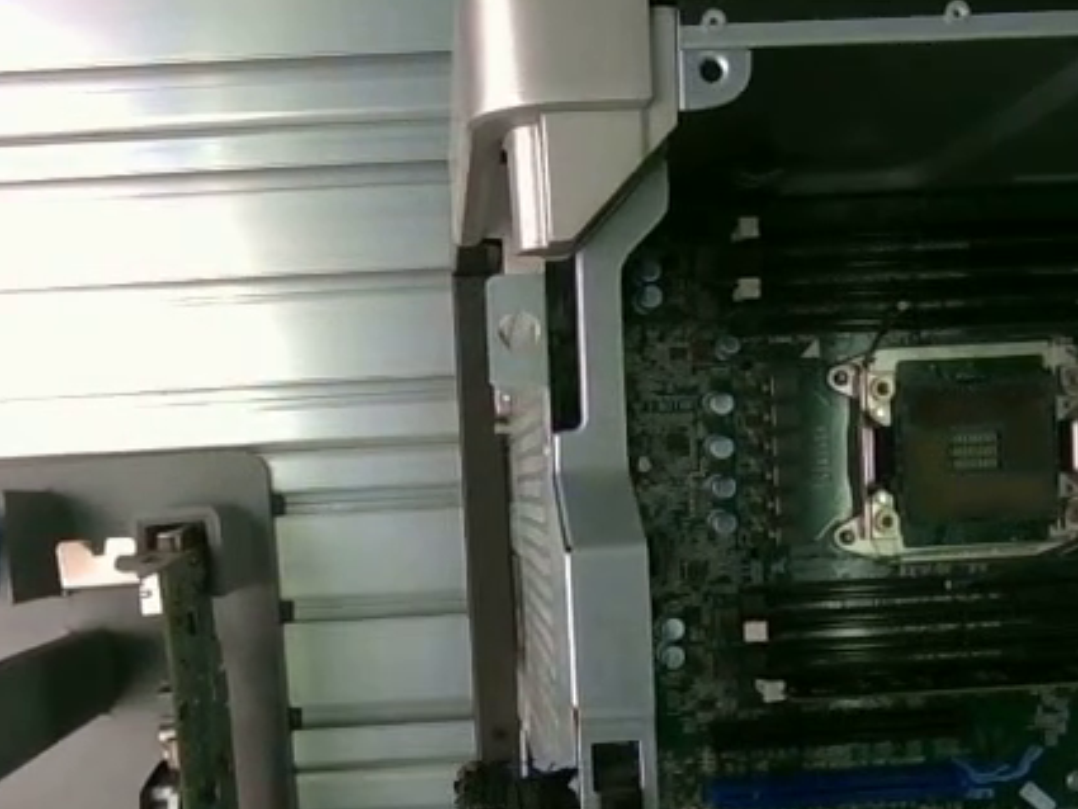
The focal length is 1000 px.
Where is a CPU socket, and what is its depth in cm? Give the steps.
Pixel: (967, 434)
Edges: (962, 347), (969, 557)
Size in pixels = √((969 − 962)² + (557 − 347)²) = 210 px
Physical size ≈ 7.4 cm
Distance = focal length × physical size ÷ size in pixels = 1000 × 7.4 ÷ 210 = 35.2 cm
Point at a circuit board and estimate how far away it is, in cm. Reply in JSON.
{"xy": [962, 559], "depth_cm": 35.2}
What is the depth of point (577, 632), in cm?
20.1
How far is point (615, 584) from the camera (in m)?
0.201
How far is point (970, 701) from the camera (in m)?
0.353
